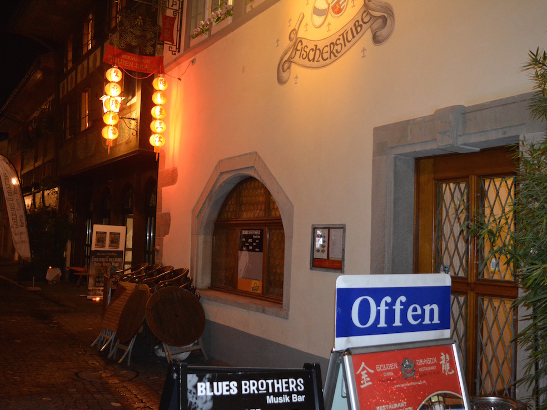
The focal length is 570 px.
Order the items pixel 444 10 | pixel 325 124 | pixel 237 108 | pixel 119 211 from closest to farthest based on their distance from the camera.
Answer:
pixel 444 10, pixel 325 124, pixel 237 108, pixel 119 211

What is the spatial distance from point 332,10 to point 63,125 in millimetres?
15782

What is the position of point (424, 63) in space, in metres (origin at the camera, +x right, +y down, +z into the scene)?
(1.39, -1.29, 5.23)

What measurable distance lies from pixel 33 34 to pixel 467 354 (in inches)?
856

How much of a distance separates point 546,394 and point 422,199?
2522 millimetres

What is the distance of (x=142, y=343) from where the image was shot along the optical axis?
28.9 feet

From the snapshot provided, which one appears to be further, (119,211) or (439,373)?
(119,211)

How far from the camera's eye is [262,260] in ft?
26.6

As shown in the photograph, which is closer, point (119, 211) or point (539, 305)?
point (539, 305)

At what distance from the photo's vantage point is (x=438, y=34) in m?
5.10

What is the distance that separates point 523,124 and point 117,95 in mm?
10206

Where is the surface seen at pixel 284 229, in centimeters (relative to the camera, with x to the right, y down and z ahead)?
(14, 31, 725)

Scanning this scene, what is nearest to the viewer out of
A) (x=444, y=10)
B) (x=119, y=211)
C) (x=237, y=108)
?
(x=444, y=10)

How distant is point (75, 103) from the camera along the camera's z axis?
18.9 metres

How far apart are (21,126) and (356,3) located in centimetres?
2915

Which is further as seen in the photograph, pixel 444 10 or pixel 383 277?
pixel 444 10

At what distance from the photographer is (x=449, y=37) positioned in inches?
196

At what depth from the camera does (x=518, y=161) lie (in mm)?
4558

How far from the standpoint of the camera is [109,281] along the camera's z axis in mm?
9295

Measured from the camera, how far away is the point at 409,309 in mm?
3401

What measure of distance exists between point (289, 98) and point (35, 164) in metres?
20.5

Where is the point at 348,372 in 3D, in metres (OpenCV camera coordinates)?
(0.39, 0.87, 2.99)

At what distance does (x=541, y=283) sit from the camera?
2.96 meters
